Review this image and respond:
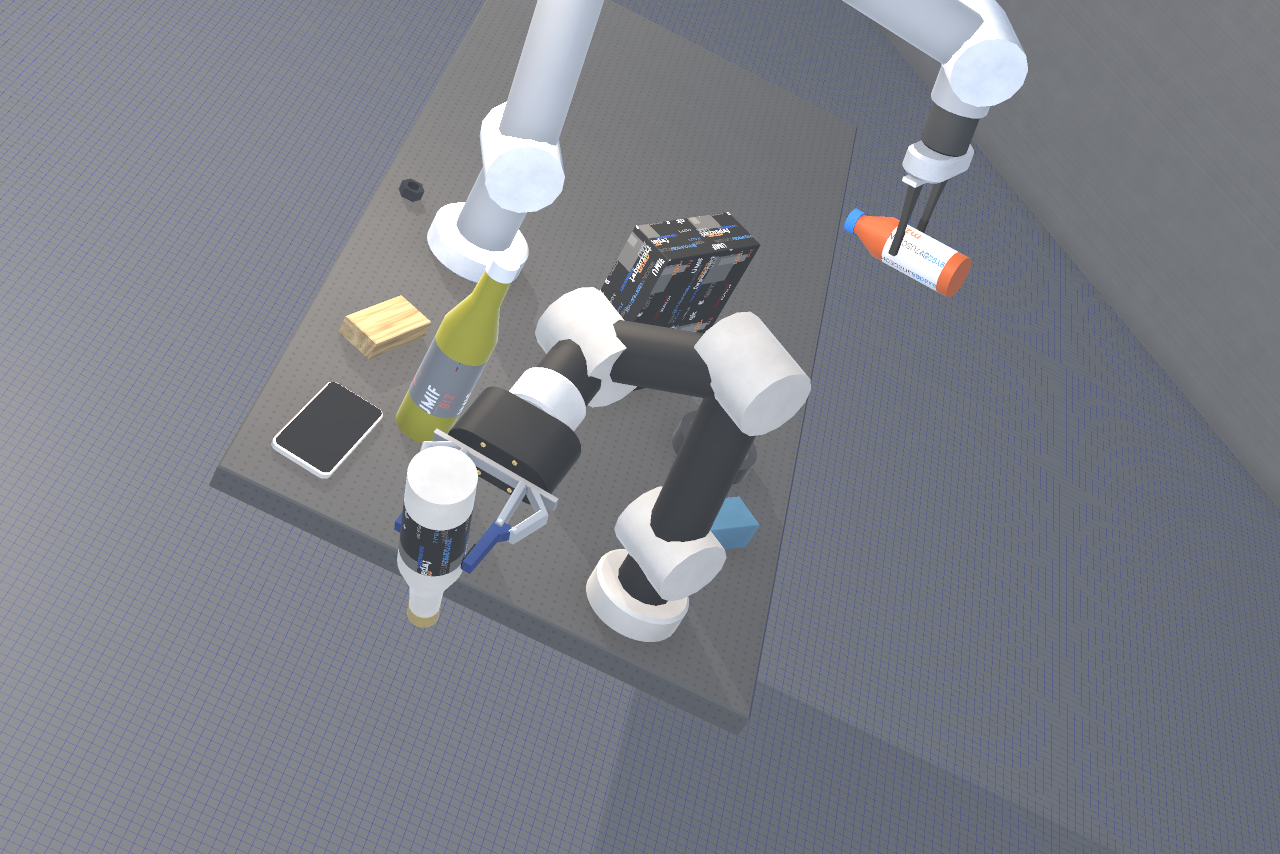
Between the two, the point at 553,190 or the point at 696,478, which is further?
the point at 553,190

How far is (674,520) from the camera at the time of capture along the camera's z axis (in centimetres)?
209.3

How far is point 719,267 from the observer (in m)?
2.414

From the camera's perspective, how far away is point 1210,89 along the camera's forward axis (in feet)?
15.570

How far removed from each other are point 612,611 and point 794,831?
1150mm

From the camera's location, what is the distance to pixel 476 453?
77.32 inches

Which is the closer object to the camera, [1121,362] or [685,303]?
[685,303]

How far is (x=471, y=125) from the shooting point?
278.7 centimetres

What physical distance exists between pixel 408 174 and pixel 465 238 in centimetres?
16.7

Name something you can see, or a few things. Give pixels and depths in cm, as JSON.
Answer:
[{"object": "bottle", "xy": [911, 252], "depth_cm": 260.2}]

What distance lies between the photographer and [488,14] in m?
3.037

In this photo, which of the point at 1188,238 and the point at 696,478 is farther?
the point at 1188,238

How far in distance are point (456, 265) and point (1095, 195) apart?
283.4 centimetres

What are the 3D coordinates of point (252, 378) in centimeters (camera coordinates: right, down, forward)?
(-61.9, -7.8, 342.3)

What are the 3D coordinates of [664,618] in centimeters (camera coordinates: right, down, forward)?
(2.5, 19.3, 216.0)

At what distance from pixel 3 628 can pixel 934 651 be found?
1.600 meters

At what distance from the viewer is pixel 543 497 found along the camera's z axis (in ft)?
6.397

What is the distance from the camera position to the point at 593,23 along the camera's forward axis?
2350mm
